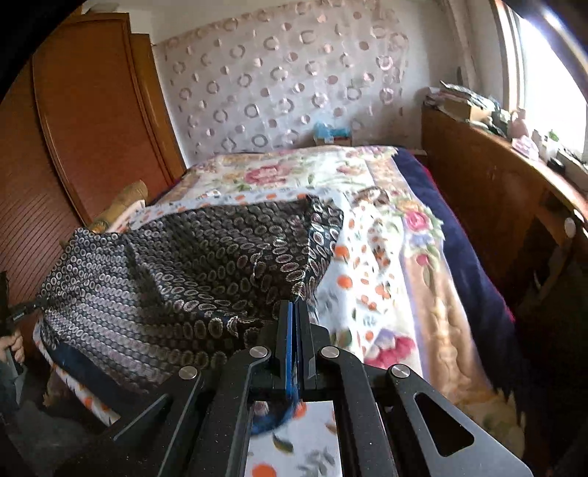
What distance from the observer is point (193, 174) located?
1.420 metres

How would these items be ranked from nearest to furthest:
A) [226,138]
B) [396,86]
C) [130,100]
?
[130,100]
[396,86]
[226,138]

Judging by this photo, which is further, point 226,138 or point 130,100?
point 226,138

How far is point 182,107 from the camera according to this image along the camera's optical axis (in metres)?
1.751

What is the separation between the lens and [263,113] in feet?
5.944

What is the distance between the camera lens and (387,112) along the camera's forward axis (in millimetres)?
1630

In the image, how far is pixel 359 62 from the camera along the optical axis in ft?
4.402

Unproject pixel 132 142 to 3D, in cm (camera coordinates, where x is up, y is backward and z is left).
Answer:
(64.6, -98.2, 93.4)

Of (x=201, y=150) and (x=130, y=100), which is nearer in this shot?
(x=130, y=100)

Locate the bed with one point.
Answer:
(386, 257)

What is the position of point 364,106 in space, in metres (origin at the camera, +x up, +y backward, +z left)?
(1.286, -1.637, -0.643)

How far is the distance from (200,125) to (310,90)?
1128mm

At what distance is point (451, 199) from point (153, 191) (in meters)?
2.061

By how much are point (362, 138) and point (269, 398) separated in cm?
220.7

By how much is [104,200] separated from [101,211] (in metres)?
0.063

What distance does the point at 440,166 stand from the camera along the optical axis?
57.30 inches

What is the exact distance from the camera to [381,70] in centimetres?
135.5

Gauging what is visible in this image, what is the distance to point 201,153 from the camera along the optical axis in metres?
2.129
